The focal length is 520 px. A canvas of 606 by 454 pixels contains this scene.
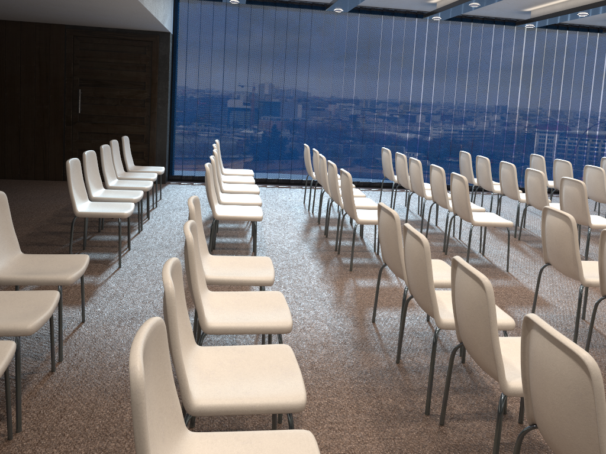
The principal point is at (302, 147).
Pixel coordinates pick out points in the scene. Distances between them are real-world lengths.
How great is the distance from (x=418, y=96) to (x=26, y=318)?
7.75 meters

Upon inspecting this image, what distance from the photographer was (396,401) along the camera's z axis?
2.72m

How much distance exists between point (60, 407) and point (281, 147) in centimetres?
659

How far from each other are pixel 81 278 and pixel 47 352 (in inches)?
19.4

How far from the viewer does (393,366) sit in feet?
10.1

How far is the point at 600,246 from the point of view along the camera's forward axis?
313 cm

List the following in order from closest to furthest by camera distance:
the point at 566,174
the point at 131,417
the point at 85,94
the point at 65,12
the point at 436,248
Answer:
the point at 131,417, the point at 436,248, the point at 65,12, the point at 566,174, the point at 85,94

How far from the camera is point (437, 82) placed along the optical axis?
30.1 feet

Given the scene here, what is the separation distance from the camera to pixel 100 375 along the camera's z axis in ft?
9.20

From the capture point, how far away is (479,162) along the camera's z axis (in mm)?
7071

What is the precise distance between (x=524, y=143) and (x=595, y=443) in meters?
8.95

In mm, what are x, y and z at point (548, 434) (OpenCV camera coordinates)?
(776, 908, 1638)

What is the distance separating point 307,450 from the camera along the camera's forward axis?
5.29 ft

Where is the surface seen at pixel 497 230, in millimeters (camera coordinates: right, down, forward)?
(2501, 1069, 6653)

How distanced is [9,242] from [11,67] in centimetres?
580

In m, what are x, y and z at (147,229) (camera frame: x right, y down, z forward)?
(-1.73, 0.91, 5.75)

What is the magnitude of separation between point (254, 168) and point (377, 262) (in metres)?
4.25

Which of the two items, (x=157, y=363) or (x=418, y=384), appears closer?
(x=157, y=363)

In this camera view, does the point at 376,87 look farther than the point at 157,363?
Yes

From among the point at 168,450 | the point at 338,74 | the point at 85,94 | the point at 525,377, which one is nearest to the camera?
the point at 168,450

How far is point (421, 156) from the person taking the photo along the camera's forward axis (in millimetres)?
9292

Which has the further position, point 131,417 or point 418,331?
point 418,331

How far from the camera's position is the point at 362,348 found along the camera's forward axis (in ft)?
10.7
